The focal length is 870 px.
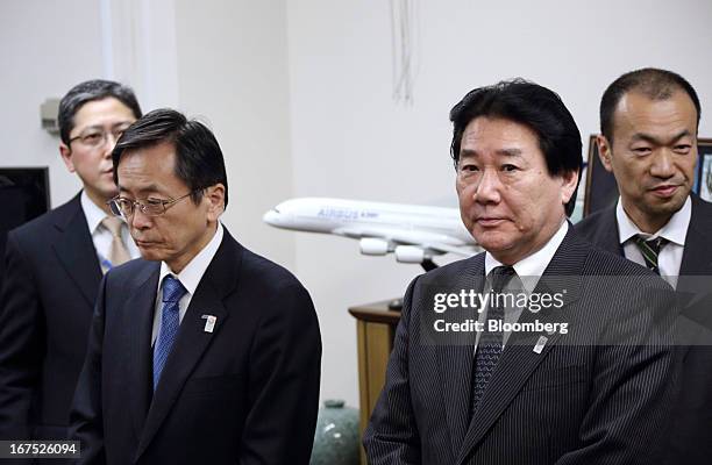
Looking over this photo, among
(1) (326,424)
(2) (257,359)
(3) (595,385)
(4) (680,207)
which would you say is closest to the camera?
(3) (595,385)

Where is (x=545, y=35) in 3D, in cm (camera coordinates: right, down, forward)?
(69, -71, 316)

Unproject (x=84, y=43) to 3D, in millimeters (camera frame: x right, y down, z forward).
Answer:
(-1143, -796, 3668)

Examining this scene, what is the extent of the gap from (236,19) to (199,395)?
7.92 ft

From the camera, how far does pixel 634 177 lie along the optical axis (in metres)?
2.09

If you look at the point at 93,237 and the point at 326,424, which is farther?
the point at 326,424

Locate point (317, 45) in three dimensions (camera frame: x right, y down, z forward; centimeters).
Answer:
(-17, -83, 387)

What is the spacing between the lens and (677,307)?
1.75 metres

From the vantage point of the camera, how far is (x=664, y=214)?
2.10m

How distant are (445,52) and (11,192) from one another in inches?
67.3

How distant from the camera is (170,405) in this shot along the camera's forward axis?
5.78ft

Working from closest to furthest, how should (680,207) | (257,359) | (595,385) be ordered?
(595,385) → (257,359) → (680,207)

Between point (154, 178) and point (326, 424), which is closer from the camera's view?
point (154, 178)

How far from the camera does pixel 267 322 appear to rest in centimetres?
180

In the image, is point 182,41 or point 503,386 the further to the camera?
point 182,41

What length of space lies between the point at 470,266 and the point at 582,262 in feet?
0.82

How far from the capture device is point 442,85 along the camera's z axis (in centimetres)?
345

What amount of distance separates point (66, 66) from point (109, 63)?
0.77 ft

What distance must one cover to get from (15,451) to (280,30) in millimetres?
2392

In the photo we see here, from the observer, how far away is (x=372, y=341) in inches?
124

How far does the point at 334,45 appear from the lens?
3793 millimetres

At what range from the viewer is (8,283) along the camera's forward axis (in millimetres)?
2227

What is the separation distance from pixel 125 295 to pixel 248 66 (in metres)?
2.10
